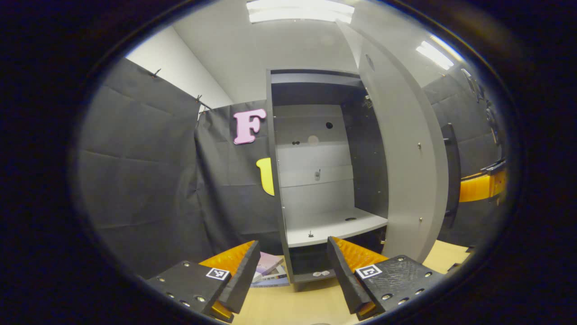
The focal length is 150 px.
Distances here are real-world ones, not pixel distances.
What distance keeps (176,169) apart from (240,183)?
501 mm

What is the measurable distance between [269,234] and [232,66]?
271.9 centimetres

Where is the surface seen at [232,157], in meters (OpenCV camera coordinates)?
(-0.434, -0.055, 1.072)

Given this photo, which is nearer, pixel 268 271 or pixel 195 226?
pixel 268 271

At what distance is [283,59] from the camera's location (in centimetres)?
175.7

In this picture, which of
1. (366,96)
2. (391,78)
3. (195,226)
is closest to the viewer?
(391,78)

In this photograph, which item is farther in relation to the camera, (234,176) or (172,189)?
(234,176)

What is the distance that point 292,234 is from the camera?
466 millimetres

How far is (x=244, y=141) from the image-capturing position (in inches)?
44.53

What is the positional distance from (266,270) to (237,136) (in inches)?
42.95

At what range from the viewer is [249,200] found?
38.61 inches

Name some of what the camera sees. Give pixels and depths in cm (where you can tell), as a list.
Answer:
- cabinet [316,171]: 71.4 cm
- tabletop [293,306]

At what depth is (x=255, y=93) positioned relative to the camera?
2.728m

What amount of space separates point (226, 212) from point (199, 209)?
0.226 m

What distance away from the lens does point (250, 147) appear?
111.0 centimetres

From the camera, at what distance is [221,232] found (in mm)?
894

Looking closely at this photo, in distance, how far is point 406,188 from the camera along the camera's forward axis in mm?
323

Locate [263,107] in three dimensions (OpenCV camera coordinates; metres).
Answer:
(-0.232, -0.591, 1.229)
